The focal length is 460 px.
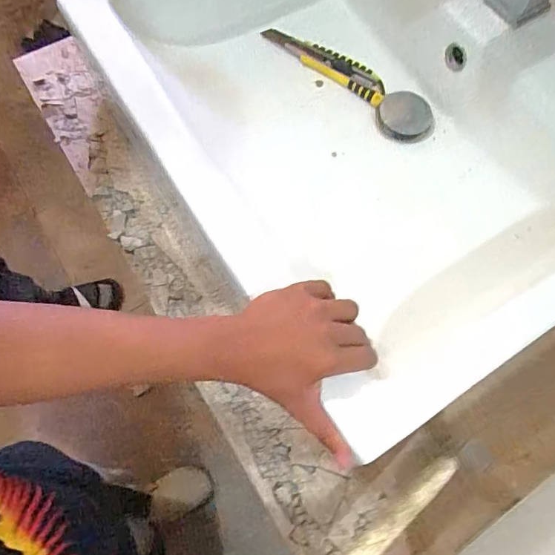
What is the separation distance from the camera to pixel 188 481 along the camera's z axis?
1.202m

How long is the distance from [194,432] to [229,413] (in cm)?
82.5

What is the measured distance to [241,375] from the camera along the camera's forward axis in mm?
332

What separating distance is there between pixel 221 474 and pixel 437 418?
867 millimetres

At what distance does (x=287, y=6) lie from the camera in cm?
61.5

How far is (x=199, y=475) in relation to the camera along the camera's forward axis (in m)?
1.209

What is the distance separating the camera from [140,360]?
335mm

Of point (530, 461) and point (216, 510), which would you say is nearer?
point (530, 461)

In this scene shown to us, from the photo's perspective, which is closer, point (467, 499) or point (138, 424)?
point (467, 499)

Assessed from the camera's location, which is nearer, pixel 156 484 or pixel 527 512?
pixel 527 512

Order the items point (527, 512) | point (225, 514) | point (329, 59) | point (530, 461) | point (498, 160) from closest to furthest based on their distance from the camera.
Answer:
1. point (527, 512)
2. point (530, 461)
3. point (498, 160)
4. point (329, 59)
5. point (225, 514)

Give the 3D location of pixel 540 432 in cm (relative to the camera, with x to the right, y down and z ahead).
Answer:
(28.5, 16.9, 49.5)

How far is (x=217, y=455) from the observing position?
122.8 centimetres

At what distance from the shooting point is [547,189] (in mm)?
506

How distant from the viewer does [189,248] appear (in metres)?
0.551

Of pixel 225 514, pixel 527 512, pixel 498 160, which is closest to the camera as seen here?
pixel 527 512

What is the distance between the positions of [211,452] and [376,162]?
0.945 m

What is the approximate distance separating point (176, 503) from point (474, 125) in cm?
110.9

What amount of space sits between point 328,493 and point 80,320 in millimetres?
299

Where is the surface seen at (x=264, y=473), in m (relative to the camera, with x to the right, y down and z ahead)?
(-0.013, 0.201, 0.468)

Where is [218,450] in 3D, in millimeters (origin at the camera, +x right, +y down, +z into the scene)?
(-160, 469, 1233)

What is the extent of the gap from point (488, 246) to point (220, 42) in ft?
1.396

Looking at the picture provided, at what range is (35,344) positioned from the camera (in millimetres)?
318
